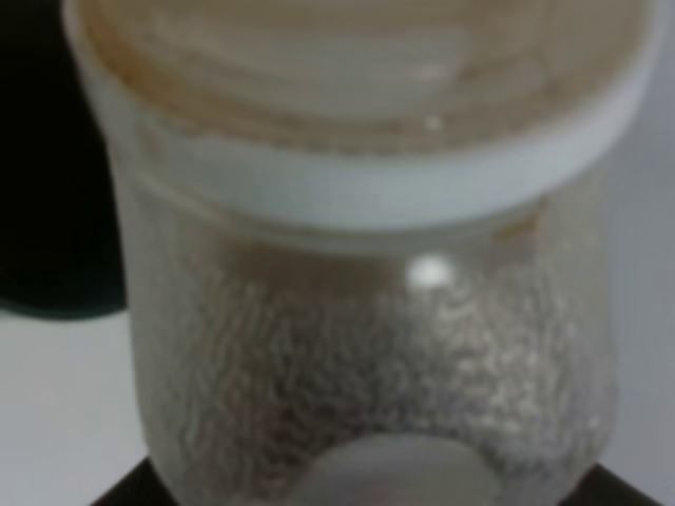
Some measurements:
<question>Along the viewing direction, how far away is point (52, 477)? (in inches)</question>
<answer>7.4 in.</answer>
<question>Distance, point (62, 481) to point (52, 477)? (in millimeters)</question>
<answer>4 mm.</answer>
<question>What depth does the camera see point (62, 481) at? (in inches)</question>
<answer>7.5 in.</answer>
